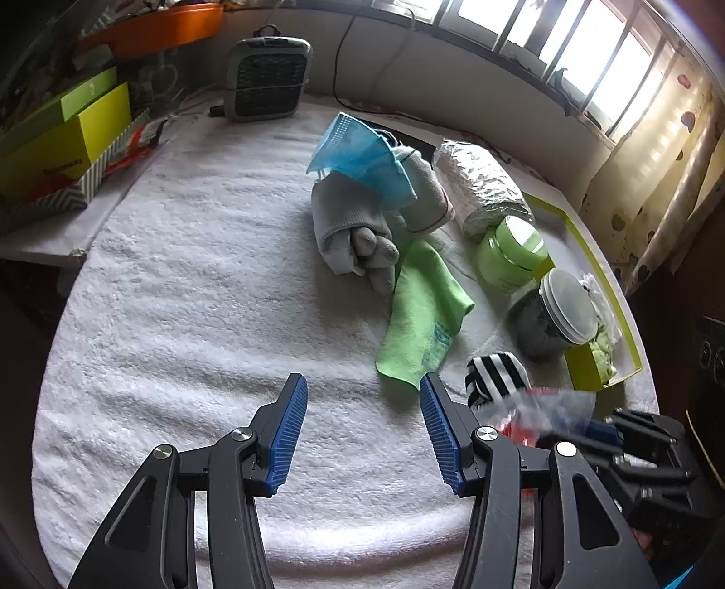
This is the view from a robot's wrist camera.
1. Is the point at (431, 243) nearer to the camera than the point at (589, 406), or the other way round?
The point at (589, 406) is nearer the lens.
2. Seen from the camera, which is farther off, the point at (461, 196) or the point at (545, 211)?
Farther: the point at (545, 211)
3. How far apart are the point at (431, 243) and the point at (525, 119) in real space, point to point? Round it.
About 53 centimetres, straight-line.
